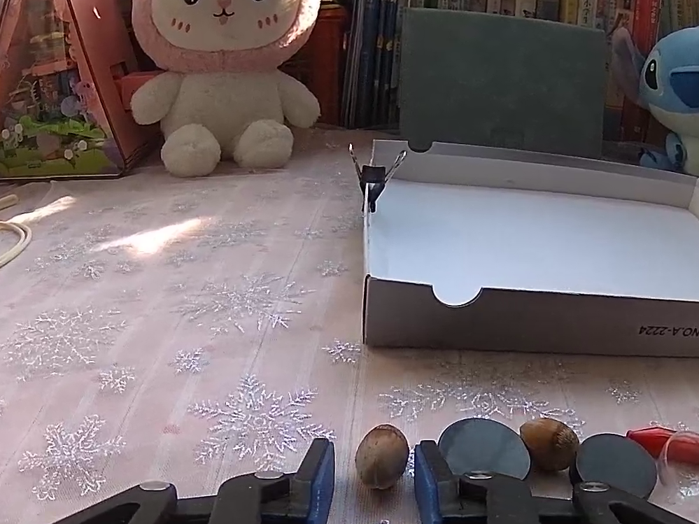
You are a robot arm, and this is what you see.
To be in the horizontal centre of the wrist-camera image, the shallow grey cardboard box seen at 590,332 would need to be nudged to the left.
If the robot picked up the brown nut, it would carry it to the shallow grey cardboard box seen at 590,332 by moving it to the right in the frame.
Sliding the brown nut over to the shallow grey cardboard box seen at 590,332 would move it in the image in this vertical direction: up.
